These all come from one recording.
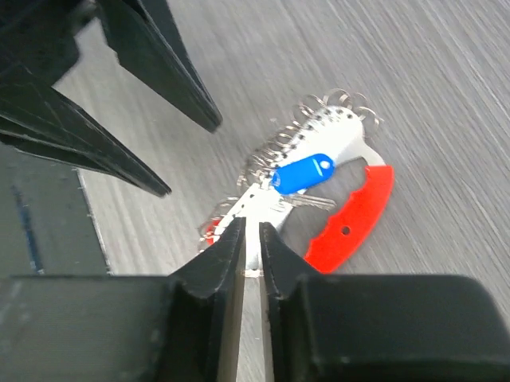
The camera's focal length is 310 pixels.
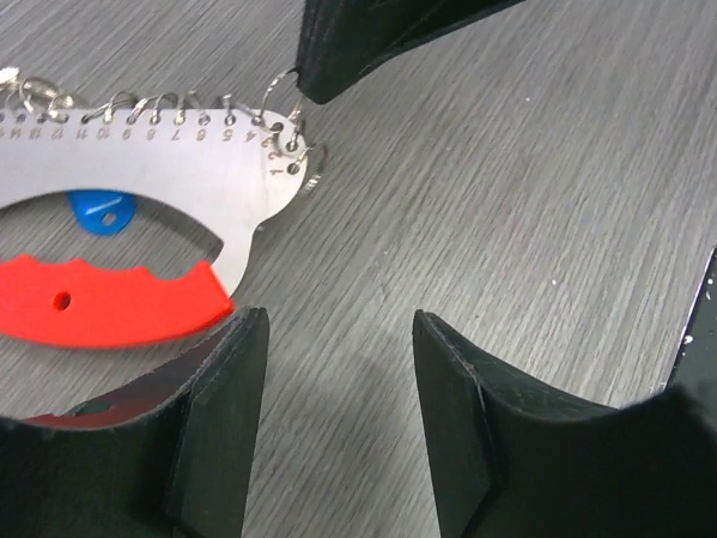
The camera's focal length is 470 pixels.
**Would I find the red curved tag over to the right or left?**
Left

